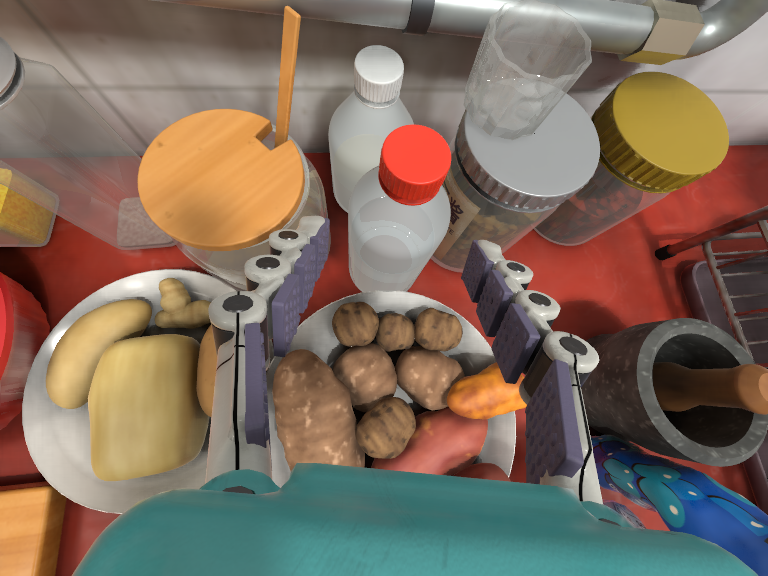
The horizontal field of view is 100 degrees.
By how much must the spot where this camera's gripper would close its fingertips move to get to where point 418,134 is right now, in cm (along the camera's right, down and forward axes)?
(0.9, -6.1, 0.3)

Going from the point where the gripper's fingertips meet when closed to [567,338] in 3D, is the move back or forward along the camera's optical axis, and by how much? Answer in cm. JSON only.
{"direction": "back", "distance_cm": 5.1}

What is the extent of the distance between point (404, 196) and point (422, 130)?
0.031m

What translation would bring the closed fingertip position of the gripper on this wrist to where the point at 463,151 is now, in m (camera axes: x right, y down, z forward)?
(0.040, -0.070, 0.044)

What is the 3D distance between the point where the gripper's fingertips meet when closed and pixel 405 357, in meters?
0.119

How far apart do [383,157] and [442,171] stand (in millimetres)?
28

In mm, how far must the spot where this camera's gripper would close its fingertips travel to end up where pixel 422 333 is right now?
110

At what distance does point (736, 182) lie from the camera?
0.375 m

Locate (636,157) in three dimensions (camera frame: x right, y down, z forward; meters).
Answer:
(0.167, -0.086, 0.214)

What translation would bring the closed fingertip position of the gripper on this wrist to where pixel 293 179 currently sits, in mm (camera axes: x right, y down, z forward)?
(-62, -55, 46)

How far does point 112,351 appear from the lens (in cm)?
21.5

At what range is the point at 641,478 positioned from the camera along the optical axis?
7.92 inches

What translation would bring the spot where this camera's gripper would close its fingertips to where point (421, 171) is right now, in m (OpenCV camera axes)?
(0.010, -0.042, -0.002)

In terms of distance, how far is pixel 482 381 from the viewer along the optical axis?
0.753 ft

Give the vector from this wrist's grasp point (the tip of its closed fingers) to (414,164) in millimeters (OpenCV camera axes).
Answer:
(7, -45, -2)

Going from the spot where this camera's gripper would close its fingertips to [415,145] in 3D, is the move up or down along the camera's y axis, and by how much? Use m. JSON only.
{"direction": "up", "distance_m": 0.055}

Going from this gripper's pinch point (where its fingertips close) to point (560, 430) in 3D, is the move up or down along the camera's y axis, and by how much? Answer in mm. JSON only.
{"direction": "down", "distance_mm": 43}

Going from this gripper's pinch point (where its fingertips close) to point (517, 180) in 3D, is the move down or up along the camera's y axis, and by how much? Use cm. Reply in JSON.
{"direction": "up", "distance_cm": 4.9}

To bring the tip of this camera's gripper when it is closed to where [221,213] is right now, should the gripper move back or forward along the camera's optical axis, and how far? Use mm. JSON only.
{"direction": "forward", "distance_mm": 36}

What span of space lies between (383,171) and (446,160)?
3.0cm
